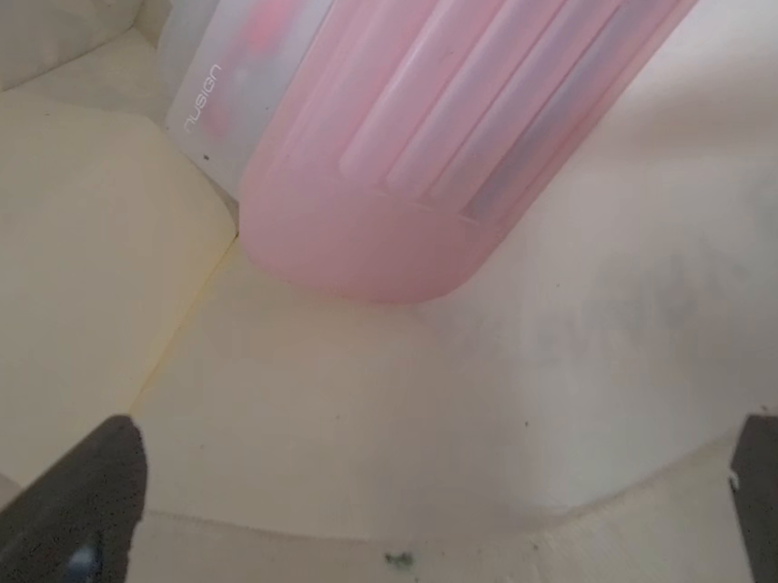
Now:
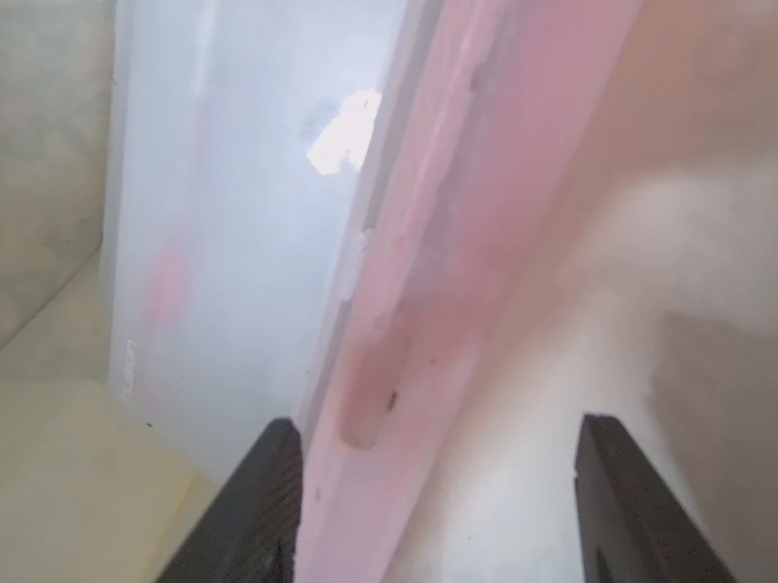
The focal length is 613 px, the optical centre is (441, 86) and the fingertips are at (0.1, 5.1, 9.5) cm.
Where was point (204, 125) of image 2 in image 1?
out of view
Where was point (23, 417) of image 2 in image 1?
[71, 132]
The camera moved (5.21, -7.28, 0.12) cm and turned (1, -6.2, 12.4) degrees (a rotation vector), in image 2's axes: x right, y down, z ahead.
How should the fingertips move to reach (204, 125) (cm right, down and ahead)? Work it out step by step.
Same point in image 1: out of view, so can't triangulate
Estimated depth ≈ 15.9 cm
Right of the camera = (x - centre x) * depth / focal length = (204 - 441) * 15.9 / 613 = -6.1 cm
Down from the camera = (y - centre y) * depth / focal length = (125 - 86) * 15.9 / 613 = 1.0 cm
From the fingertips = (right, down, depth) - fingertips = (-6.1, 1.0, 15.9) - (0.1, 5.1, 9.5) = (-6.2, -4.1, 6.4) cm
Between the fingers? no
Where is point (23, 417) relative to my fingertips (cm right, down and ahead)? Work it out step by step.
Same point in image 1: (71, 132)
Lens distortion: small, but non-square pixels can throw off triangulation
Estimated depth ≈ 21.4 cm
Right of the camera ≈ -14.6 cm
Down from the camera ≈ 10.8 cm
From the fingertips = (right, down, depth) - fingertips = (-14.6, 10.8, 21.4) - (0.1, 5.1, 9.5) = (-14.7, 5.7, 11.9) cm
Between the fingers? no
